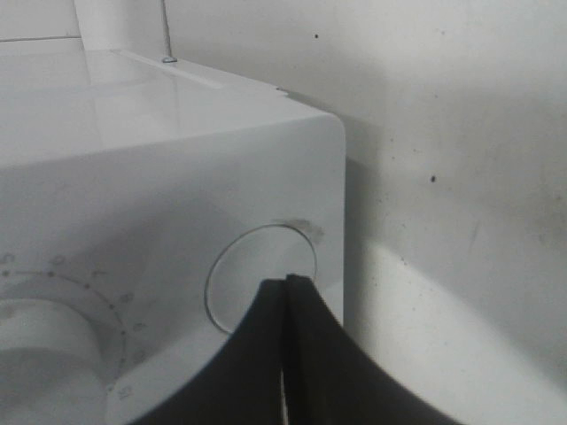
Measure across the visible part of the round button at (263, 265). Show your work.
Actual span ≈ 3.4 cm
Edges: (205, 303), (308, 238)
Apparent span = √((308 - 205)² + (303 - 238)²) = 122 px
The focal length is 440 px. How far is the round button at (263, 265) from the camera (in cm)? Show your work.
Distance from the camera = focal length · actual span / apparent span = 440 · 3.4 / 122 = 12.3 cm
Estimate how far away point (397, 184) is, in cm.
13.7
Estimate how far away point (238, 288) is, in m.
0.123
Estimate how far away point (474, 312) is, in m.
0.120
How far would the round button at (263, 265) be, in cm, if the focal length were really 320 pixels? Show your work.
Distance from the camera = focal length · actual span / apparent span = 320 · 3.4 / 122 = 8.9 cm
